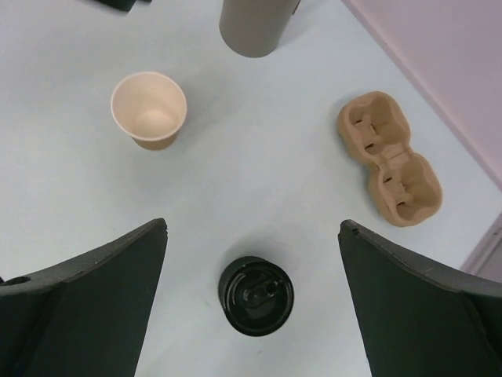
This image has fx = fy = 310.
Tell me whether the jaws would still fall short of the brown pulp cup carrier once pushed 50 centimetres along their axis. Format: JSON
Answer:
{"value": false}
left or right of the gripper, the brown pulp cup carrier? Format: JSON
Answer:
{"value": "right"}
